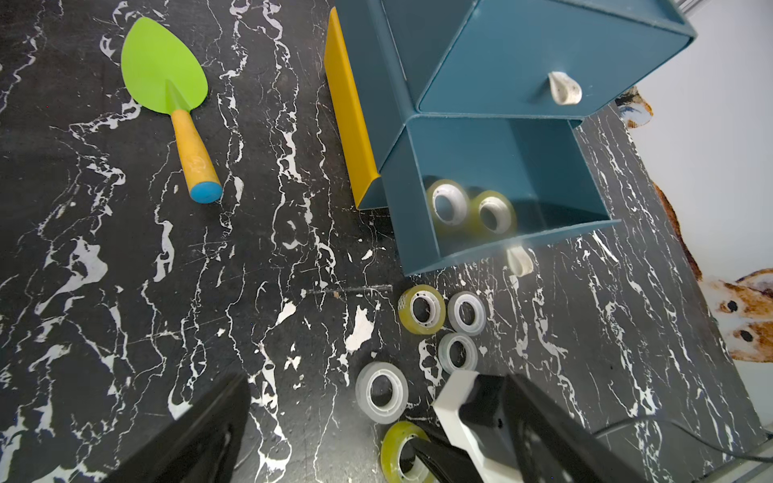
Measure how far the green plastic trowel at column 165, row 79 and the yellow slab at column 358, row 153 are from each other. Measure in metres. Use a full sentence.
A string stretched from the green plastic trowel at column 165, row 79 to the yellow slab at column 358, row 153 would measure 0.218m.
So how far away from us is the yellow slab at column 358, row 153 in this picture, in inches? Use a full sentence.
In this image, the depth of the yellow slab at column 358, row 153 is roughly 10.5in.
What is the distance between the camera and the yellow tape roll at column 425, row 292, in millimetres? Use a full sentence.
The distance between the lens and the yellow tape roll at column 425, row 292 is 292mm.
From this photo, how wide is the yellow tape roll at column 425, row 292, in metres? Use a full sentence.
The real-world width of the yellow tape roll at column 425, row 292 is close to 0.052m.
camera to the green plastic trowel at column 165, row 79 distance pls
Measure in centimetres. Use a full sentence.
The green plastic trowel at column 165, row 79 sits 28.2cm from the camera.
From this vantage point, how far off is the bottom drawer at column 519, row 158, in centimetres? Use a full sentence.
The camera is separated from the bottom drawer at column 519, row 158 by 30.6cm.
